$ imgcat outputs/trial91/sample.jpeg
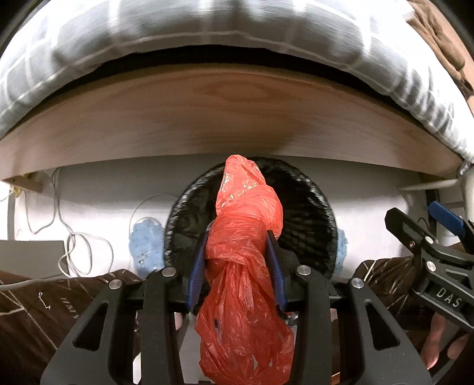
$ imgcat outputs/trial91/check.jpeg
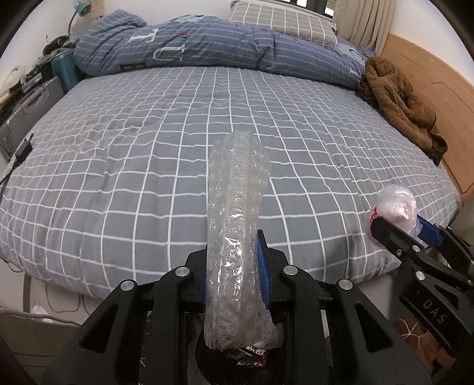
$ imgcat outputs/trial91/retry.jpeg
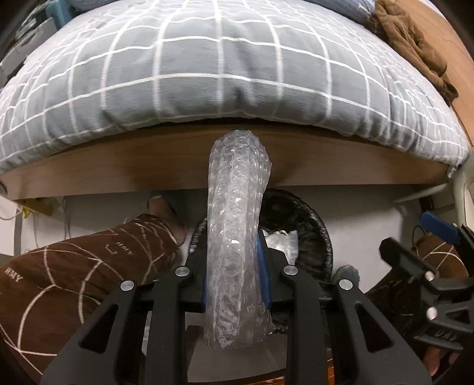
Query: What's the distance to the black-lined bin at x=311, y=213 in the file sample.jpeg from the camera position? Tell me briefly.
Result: Estimated at 28.9 cm.
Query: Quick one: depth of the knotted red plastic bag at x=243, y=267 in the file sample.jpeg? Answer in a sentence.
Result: I'd estimate 9.6 cm.
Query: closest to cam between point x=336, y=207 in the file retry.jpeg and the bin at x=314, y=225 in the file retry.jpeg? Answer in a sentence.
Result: The bin at x=314, y=225 in the file retry.jpeg is closer to the camera.
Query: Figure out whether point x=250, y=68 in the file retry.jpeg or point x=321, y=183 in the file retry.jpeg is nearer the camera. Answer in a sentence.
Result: It's point x=250, y=68 in the file retry.jpeg.
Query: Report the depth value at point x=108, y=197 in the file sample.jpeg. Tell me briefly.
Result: Approximately 46.2 cm.
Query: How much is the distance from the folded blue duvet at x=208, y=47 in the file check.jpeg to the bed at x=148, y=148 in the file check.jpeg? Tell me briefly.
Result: About 61.6 cm.
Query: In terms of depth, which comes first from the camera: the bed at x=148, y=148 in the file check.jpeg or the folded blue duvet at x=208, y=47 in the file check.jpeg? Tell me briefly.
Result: Should be the bed.
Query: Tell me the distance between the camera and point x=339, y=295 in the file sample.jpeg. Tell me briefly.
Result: 6.3 cm, roughly.
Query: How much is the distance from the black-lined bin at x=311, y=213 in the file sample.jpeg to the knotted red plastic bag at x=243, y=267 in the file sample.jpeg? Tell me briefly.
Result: About 23.0 cm, straight-line.
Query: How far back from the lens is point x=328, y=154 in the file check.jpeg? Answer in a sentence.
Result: The depth is 34.0 cm.
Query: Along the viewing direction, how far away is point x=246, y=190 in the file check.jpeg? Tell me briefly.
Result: 10.3 cm, roughly.
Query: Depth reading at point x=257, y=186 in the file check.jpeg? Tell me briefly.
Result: Estimated at 11.2 cm.
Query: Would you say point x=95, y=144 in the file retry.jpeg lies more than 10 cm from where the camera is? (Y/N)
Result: Y
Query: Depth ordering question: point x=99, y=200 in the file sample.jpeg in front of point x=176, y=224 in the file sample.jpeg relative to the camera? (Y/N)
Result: N
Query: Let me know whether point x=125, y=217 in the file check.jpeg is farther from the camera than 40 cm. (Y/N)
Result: N
